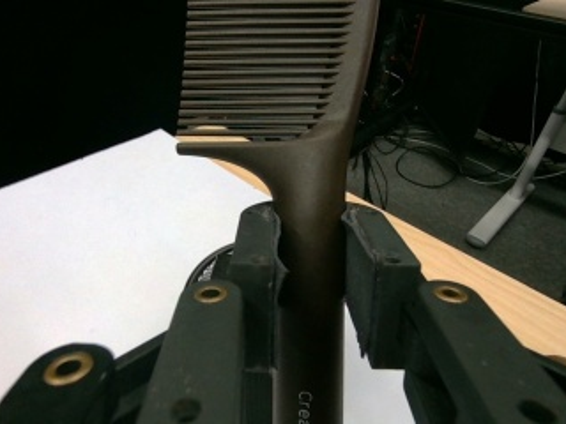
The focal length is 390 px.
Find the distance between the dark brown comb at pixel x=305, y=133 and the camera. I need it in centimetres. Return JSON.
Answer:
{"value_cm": 8.3}
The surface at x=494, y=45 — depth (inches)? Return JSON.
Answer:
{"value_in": 51.3}
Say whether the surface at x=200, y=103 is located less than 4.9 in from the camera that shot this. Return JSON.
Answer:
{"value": true}
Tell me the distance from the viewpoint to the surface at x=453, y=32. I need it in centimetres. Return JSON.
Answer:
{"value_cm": 155.7}
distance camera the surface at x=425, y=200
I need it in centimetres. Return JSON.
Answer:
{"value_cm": 152.0}
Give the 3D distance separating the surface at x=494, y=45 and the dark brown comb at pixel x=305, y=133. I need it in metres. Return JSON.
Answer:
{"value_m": 1.515}
